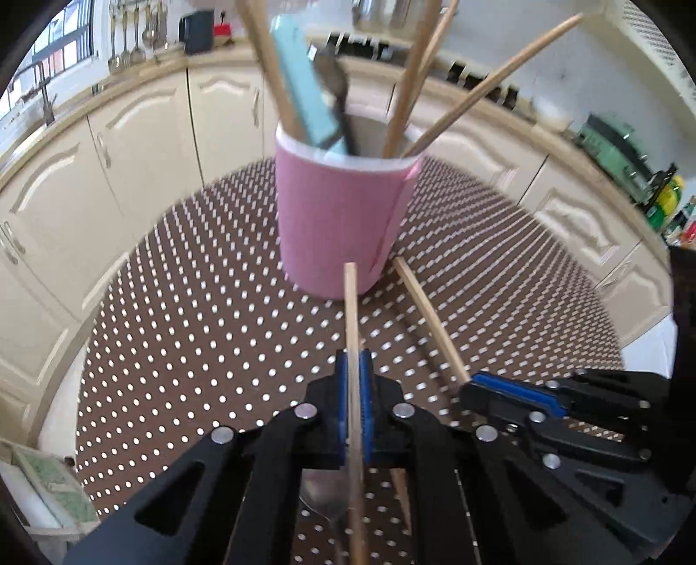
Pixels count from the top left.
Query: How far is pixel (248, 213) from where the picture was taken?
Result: About 21.8 centimetres
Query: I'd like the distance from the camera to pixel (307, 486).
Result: About 11.5 centimetres
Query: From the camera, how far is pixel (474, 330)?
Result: About 18.7 centimetres
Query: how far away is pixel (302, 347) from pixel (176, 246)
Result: About 13.9 centimetres
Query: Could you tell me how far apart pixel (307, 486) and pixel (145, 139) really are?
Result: About 111.7 centimetres
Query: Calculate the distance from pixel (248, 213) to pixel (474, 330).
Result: About 21.2 centimetres
